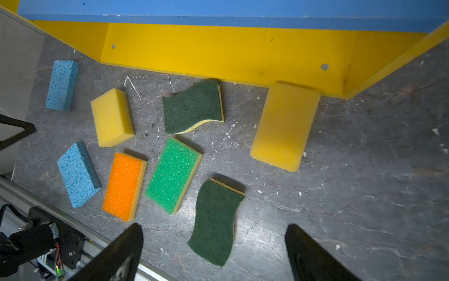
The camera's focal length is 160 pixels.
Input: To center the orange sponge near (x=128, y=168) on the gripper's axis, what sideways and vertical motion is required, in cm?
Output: 16.8 left; 10.0 down
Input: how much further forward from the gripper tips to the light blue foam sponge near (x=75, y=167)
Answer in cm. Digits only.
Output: 24.0
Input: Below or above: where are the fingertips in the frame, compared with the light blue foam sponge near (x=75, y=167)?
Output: Below
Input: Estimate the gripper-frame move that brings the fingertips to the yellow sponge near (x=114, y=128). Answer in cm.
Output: 19.9 left; 3.5 down; 23.5 forward
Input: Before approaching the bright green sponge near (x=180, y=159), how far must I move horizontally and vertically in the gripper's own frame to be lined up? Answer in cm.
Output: 5.9 left; 6.7 down
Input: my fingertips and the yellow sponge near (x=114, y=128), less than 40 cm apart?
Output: Yes
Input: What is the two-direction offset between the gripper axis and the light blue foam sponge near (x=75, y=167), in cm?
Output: 31.9 left; 12.8 down
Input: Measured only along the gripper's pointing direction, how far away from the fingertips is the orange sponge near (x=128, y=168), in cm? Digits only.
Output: 19.6
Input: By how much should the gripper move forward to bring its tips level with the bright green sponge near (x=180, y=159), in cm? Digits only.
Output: 17.5
